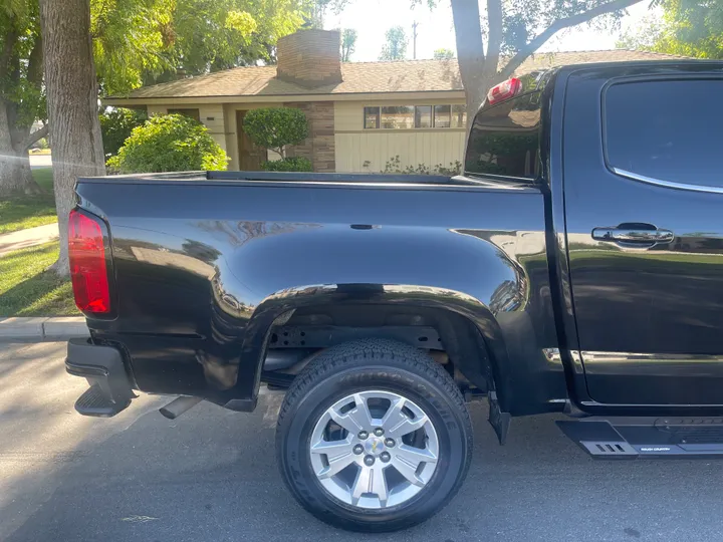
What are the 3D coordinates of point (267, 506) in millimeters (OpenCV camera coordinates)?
(-482, 1209, 2771)

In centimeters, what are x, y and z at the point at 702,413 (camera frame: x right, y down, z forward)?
(165, 69, 261)

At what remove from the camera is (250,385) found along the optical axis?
2.50m

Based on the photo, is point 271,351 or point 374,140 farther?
point 374,140

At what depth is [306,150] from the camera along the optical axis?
16094mm

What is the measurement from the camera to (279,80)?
16.5m

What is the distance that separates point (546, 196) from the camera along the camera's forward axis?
243cm

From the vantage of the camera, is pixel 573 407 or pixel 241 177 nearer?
pixel 573 407

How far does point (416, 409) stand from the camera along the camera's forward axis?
8.18 ft

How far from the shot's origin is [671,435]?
2.57 metres

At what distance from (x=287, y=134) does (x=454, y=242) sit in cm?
1256

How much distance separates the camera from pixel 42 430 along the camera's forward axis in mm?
3580

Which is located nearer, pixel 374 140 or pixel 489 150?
pixel 489 150

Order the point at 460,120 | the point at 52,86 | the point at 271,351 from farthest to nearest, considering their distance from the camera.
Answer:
the point at 460,120
the point at 52,86
the point at 271,351

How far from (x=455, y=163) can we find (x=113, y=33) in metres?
9.29

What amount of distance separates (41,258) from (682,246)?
8.09m

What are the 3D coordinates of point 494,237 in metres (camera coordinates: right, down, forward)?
(0.59, -0.15, 2.38)

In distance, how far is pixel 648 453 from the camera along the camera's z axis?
2.42 metres

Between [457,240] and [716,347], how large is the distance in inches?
51.4

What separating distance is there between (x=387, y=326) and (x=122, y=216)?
1.36 meters

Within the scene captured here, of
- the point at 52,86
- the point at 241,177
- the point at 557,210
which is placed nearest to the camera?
the point at 557,210

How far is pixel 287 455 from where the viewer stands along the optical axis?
2465 mm

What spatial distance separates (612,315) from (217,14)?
18.1 meters
